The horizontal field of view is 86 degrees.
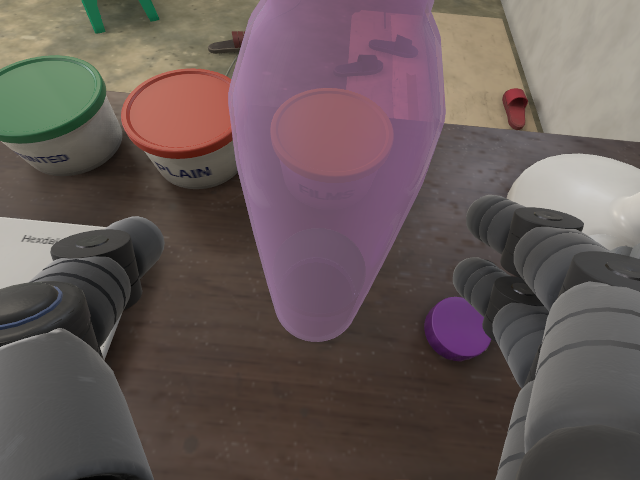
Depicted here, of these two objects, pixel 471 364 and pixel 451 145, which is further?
pixel 451 145

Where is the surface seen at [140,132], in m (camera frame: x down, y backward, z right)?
(-0.096, -0.304, -0.160)

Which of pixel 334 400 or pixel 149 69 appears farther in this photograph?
pixel 149 69

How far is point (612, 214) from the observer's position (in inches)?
12.38

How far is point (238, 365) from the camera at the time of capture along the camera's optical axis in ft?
0.897

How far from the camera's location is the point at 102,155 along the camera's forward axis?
0.357m

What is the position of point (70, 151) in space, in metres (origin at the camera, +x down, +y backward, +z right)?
(-0.085, -0.329, -0.240)

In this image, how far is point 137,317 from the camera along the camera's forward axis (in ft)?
0.945

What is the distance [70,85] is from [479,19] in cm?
231.2

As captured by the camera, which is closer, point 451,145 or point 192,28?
point 451,145

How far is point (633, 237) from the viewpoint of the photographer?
0.303 metres

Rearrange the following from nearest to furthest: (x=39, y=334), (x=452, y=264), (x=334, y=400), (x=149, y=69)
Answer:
1. (x=39, y=334)
2. (x=334, y=400)
3. (x=452, y=264)
4. (x=149, y=69)

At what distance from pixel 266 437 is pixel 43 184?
332 mm

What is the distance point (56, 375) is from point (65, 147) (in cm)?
34.1

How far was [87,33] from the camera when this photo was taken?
1.750 metres

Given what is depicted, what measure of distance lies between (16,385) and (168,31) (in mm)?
2190

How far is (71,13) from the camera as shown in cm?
182.9

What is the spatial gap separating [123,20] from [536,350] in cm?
237.3

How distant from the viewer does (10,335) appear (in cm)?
7.4

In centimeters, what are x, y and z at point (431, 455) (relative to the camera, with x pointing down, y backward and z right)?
(15.8, -24.9, 8.2)

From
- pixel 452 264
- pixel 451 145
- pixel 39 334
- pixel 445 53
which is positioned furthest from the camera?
pixel 445 53

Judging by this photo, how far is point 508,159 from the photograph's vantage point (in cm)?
39.6

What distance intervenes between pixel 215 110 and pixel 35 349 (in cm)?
29.4
